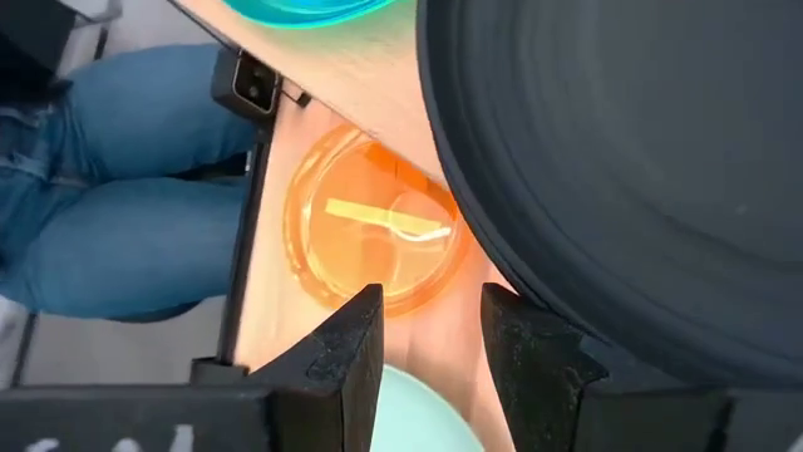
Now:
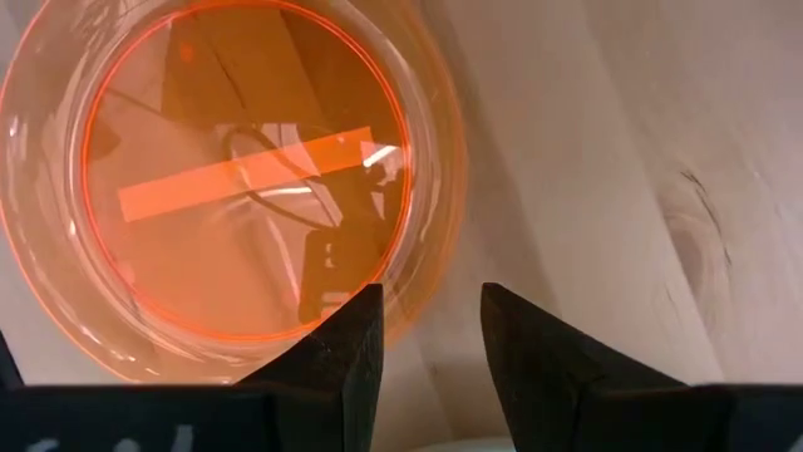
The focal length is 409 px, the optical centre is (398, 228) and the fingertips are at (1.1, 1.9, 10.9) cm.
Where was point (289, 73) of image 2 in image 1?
[420, 185]
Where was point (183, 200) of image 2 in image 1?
[351, 215]
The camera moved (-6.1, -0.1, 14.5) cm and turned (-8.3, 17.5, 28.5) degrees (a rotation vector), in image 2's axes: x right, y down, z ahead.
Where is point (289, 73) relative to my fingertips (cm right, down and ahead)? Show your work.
Same point in image 1: (420, 185)
Lens distortion: small
Corrected for the turn = (420, 185) rotated by (8.3, -17.5, -28.5) degrees = (256, 149)
Parallax in y = 149 - 73 = 76 px
Pixels from centre = 149 - 228 = -79 px
Depth = (focal length * move down - pixels from centre * move ahead) / parallax = (409 * (-0.1) - (-79) * 14.5) / 76 = (-40.9 - (-1145.5)) / 76 = 1104.6 / 76 = 14.5 cm
Right of the camera = (x - centre x) * depth / focal length = (289 - 398) * 14.5 / 409 = -3.9 cm
Down from the camera = (y - centre y) * depth / focal length = (73 - 228) * 14.5 / 409 = -5.5 cm
From the fingertips = (right, down, depth) - fingertips = (-3.9, -5.5, 14.5) - (1.1, 1.9, 10.9) = (-5.0, -7.4, 3.6) cm
Between the fingers? no
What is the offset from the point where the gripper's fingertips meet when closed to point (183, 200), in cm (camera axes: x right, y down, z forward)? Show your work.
Same point in image 1: (351, 215)
Lens distortion: small, but there's too little parallax to triangulate reliably
Depth ~ 14.2 cm
Right of the camera = (x - centre x) * depth / focal length = (183 - 398) * 14.2 / 409 = -7.5 cm
Down from the camera = (y - centre y) * depth / focal length = (200 - 228) * 14.2 / 409 = -1.0 cm
From the fingertips = (right, down, depth) - fingertips = (-7.5, -1.0, 14.2) - (1.1, 1.9, 10.9) = (-8.6, -2.9, 3.3) cm
Between the fingers? no
